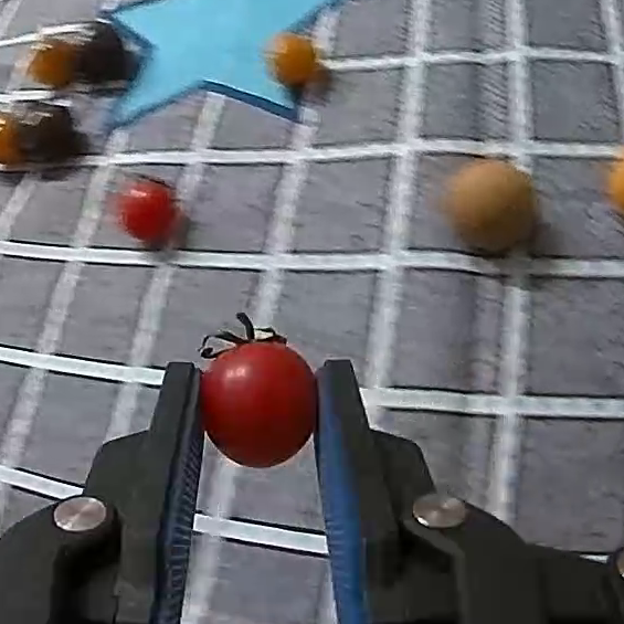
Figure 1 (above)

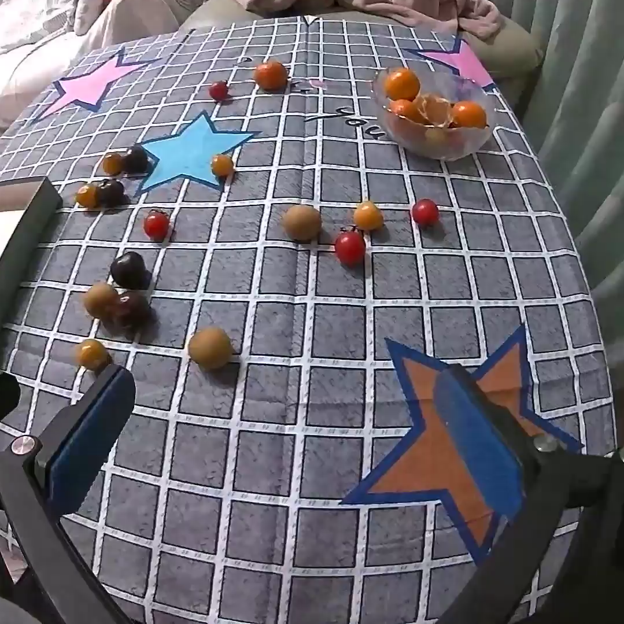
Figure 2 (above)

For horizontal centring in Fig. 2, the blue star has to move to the right.
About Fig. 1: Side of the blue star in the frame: left.
